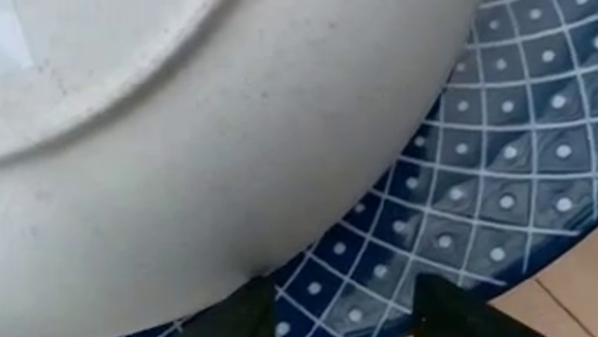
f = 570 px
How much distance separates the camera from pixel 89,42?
Around 7.8 centimeters.
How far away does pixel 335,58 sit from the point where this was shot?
Around 8.3 centimeters.
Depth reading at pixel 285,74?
Around 8.2 centimeters.
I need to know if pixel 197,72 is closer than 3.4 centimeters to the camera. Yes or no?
No.
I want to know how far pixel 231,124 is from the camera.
Around 8.2 centimeters.
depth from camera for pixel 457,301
Around 8.8 centimeters.
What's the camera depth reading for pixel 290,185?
Around 9.0 centimeters.
